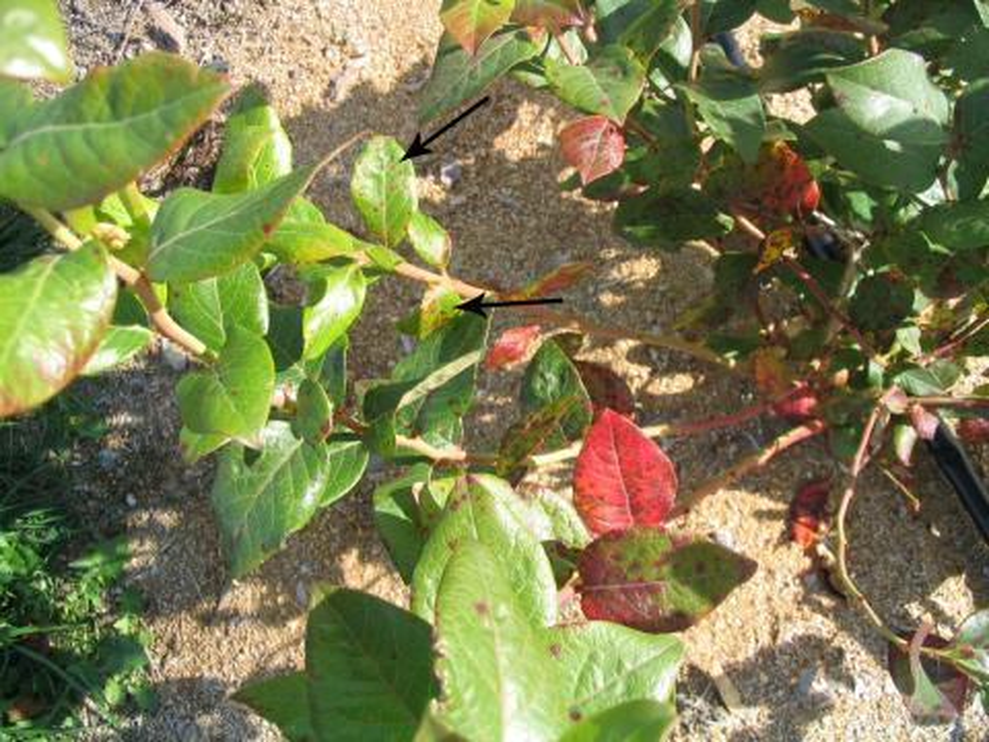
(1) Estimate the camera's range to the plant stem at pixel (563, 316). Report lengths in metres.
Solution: 0.690
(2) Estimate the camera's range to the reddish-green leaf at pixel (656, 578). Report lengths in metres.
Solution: 0.538
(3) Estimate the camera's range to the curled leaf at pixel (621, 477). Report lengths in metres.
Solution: 0.566
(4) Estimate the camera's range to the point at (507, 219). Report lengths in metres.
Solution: 0.826
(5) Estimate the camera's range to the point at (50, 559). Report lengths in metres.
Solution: 0.806
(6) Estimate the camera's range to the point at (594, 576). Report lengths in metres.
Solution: 0.544
